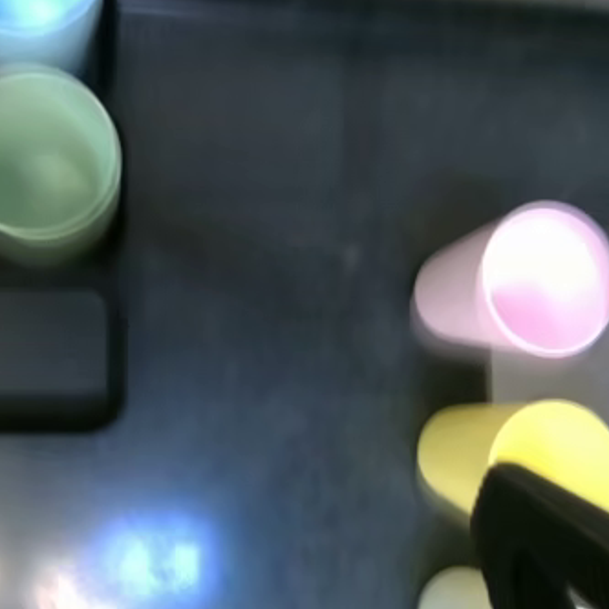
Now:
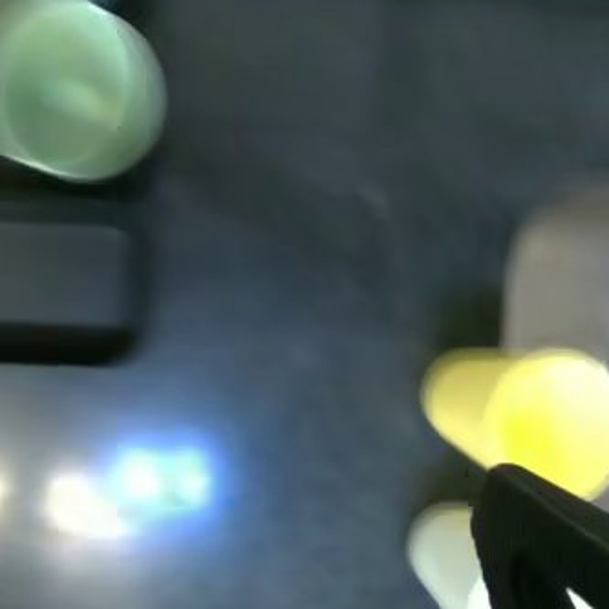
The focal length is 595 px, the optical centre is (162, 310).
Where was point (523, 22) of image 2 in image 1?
[476, 90]
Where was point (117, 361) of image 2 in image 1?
[100, 430]
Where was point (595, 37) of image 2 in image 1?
[544, 102]
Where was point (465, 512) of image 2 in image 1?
[469, 580]
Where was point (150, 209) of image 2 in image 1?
[126, 275]
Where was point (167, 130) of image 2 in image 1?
[140, 198]
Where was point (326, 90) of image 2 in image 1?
[294, 156]
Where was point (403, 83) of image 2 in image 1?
[367, 147]
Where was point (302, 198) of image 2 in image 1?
[277, 260]
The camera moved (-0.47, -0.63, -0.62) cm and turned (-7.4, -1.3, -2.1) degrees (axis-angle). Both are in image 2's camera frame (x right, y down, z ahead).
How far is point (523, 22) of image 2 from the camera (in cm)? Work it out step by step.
Match in image 1: (476, 90)
Lens distortion: small
With the camera's turn undone = (476, 90) rotated by (7.4, 1.3, 2.1) degrees = (522, 7)
Disparity in y = 7 − 22 = -15 px
Pixels from centre = 7 − 310 = -303 px
Depth = (focal length × move down − pixels from centre × move ahead) ÷ disparity = (595 × (-0.63) − (-303) × (-0.62)) ÷ (-15) = (-374.85 − 187.86) ÷ (-15) = -562.71 ÷ (-15) = 37.5 cm
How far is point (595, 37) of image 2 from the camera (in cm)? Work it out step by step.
Match in image 1: (544, 102)
Lens distortion: small
With the camera's turn undone = (544, 102) rotated by (7.4, 1.3, 2.1) degrees = (595, 23)
Disparity in y = 23 − 37 = -14 px
Pixels from centre = 23 − 310 = -287 px
Depth = (focal length × move down − pixels from centre × move ahead) ÷ disparity = (595 × (-0.63) − (-287) × (-0.62)) ÷ (-14) = (-374.85 − 177.94) ÷ (-14) = -552.79 ÷ (-14) = 39.5 cm
